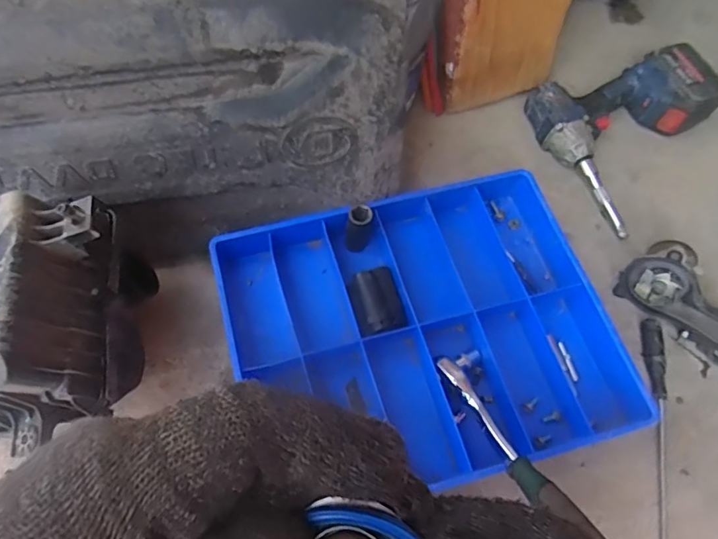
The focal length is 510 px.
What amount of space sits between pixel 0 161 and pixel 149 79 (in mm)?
182

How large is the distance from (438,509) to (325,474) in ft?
0.148

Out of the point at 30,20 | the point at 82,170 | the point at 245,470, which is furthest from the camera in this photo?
the point at 82,170

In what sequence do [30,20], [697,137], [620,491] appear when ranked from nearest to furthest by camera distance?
[30,20] < [620,491] < [697,137]

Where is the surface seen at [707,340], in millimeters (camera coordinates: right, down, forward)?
(426, 87, 667)

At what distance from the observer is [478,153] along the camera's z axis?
0.782 metres

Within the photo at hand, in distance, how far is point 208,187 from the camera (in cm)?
58.9

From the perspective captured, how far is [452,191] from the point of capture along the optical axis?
702mm

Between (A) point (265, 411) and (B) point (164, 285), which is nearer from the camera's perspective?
(A) point (265, 411)

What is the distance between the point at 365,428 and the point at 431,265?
1.892 feet

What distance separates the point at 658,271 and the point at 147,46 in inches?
25.32

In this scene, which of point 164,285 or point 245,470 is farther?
point 164,285

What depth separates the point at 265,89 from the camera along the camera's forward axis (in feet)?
1.810

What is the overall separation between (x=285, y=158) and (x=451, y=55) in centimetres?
31.8

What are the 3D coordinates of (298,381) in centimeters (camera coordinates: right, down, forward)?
(-7.2, 12.9, 58.6)

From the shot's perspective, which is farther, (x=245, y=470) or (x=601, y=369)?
(x=601, y=369)

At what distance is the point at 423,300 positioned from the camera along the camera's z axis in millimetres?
701

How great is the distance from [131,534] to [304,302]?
555 millimetres

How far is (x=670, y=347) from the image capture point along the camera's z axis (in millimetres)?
675

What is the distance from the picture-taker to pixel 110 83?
50.3 cm

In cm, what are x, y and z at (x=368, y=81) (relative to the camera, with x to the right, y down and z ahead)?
(0.9, -20.7, 56.5)

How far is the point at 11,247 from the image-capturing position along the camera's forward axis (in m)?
0.424

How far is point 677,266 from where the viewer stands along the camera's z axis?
648 mm
